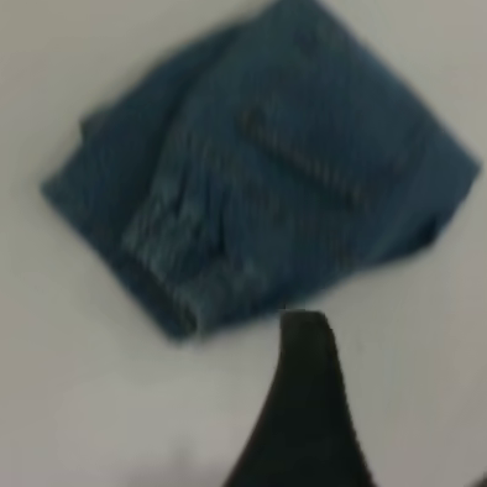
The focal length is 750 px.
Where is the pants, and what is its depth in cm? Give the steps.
Pixel: (268, 165)
Opposite edges: (131, 293), (386, 68)
Apparent span = √((386 - 131)² + (293 - 68)²) = 340 px
True span ≈ 26.3 cm
Depth = focal length · true span / apparent span = 750 · 26.3 / 340 = 58.0 cm
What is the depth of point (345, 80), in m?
0.578
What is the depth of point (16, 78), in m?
0.625
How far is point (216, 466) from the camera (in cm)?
53.7
